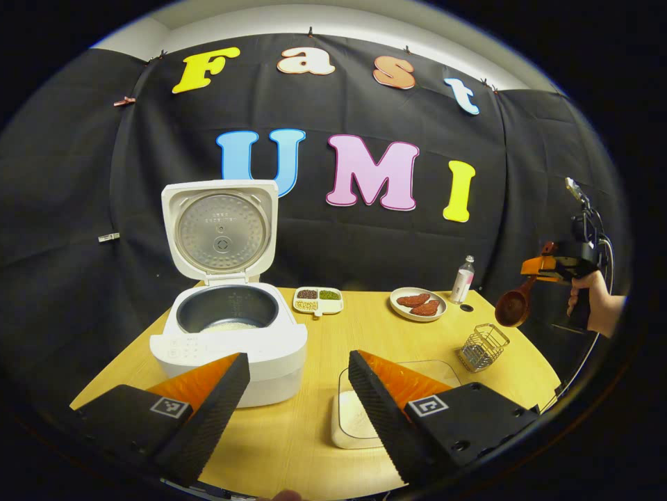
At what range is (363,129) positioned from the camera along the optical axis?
0.727 metres

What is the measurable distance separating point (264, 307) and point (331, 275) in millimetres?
454

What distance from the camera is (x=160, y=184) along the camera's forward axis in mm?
667

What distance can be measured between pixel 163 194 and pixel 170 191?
19 mm

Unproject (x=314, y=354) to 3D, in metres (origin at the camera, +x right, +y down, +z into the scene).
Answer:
(-0.036, 0.278, 0.471)

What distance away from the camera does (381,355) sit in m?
0.481

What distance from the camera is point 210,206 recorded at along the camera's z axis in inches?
15.59

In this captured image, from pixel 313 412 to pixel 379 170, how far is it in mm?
847

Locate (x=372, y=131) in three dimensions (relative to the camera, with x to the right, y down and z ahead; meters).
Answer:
(0.168, -0.507, 0.730)

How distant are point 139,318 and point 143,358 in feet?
1.913

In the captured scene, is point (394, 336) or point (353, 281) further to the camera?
point (353, 281)

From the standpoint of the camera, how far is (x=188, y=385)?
77 millimetres

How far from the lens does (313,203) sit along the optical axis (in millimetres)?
800

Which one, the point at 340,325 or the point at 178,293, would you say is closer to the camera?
the point at 340,325

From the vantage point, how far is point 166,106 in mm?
551

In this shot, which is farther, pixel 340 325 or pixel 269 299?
pixel 340 325

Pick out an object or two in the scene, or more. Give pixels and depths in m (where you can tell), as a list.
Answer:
- rice cooker (229, 334): 0.256 m
- wooden spoon (514, 306)
- table (300, 438)
- clear rice tray (355, 417)
- chopstick holder (483, 347)

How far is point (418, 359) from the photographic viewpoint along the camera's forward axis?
454mm
